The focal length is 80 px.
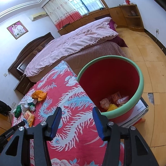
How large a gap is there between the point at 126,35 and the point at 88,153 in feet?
7.028

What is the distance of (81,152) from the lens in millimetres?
107

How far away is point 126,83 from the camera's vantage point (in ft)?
1.091

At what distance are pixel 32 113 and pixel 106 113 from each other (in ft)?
0.989

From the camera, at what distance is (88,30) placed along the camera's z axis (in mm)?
885

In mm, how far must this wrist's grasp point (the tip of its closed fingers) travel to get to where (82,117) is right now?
50

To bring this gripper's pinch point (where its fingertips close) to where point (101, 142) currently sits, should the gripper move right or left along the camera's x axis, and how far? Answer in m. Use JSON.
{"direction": "right", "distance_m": 0.046}

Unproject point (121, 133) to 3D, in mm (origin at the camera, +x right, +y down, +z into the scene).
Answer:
(42, 52, 63)

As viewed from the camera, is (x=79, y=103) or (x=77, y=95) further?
(x=77, y=95)

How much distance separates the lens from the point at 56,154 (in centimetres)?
11.9

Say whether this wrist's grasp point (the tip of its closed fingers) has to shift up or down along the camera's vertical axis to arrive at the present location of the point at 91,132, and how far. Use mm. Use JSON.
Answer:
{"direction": "down", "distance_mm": 50}

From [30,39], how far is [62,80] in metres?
2.643

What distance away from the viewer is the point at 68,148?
0.123 metres

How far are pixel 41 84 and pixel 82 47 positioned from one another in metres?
0.491

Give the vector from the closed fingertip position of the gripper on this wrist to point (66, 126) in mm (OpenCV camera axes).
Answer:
(-28, 58, 39)

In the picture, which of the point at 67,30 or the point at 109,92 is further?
the point at 67,30

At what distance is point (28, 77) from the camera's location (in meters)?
1.472

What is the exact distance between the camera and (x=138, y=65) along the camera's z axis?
80.8 cm

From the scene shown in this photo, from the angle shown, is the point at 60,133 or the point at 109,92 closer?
the point at 60,133

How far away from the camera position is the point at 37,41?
205.8cm

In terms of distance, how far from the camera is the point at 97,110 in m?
0.105

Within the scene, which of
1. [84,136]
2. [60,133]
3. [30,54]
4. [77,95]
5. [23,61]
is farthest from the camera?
[30,54]

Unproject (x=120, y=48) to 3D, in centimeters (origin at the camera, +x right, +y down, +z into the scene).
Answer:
(33.8, -30.8, 59.4)

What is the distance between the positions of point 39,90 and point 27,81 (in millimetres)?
1663

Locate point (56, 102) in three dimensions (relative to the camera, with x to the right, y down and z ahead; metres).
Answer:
(-0.084, 0.062, 0.239)

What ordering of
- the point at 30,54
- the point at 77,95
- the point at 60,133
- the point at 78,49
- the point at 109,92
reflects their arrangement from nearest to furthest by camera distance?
the point at 60,133, the point at 77,95, the point at 109,92, the point at 78,49, the point at 30,54

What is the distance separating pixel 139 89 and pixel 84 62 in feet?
2.107
